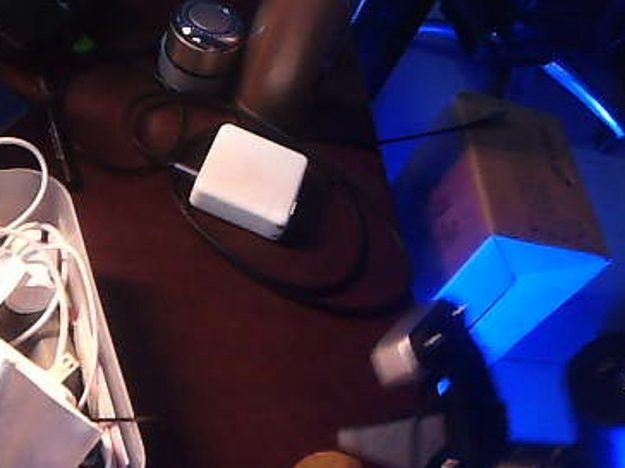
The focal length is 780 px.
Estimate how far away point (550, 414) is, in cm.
158.9
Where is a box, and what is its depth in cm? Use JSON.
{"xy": [498, 216], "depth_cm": 66.4}
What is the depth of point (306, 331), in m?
0.58
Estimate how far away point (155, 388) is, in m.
0.52
